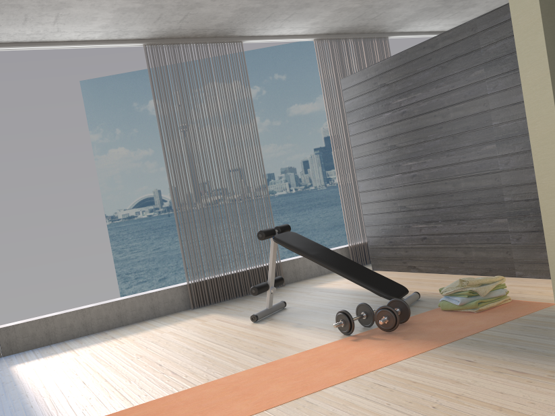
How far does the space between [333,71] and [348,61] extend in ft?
0.75

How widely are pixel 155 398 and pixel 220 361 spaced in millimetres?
637

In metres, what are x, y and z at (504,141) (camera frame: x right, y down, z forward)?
(1.82, -0.54, 4.76)

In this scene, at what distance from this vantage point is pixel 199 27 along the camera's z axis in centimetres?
596

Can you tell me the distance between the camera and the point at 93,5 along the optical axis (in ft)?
16.0

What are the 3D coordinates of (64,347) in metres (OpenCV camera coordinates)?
(-1.88, 1.24, 5.30)

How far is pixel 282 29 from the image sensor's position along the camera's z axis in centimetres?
651

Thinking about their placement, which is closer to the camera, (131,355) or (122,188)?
(131,355)

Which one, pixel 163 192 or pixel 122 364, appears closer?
pixel 122 364

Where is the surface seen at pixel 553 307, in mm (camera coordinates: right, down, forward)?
(1753, 635, 3741)

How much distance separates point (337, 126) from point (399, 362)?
169 inches

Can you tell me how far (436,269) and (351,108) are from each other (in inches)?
77.9

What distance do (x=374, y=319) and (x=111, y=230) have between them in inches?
1344

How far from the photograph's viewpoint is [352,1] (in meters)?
5.92

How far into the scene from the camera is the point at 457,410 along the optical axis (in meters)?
2.42

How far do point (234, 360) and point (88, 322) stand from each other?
2.42 m

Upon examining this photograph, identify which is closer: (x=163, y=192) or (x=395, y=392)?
(x=395, y=392)

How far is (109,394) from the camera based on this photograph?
3.57 metres

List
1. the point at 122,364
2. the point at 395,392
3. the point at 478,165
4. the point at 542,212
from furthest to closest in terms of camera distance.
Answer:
the point at 478,165, the point at 122,364, the point at 542,212, the point at 395,392

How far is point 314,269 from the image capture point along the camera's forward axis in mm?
6910

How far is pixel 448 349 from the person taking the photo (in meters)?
3.27

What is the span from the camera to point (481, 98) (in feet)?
16.1

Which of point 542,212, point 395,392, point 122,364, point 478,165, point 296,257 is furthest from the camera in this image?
point 296,257
